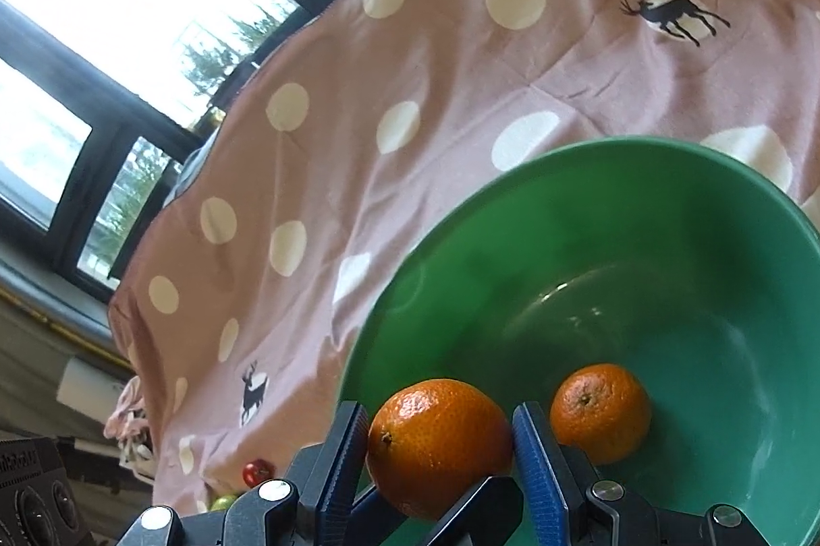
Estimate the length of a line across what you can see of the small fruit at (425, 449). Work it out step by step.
Actual size ≈ 4.1 cm
Edges: (375, 483), (495, 403)
Size in the image = sqrt((495 - 375)^2 + (483 - 403)^2) = 144 px
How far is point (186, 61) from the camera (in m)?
0.92
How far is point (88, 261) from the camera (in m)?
1.09
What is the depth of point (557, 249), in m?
0.21
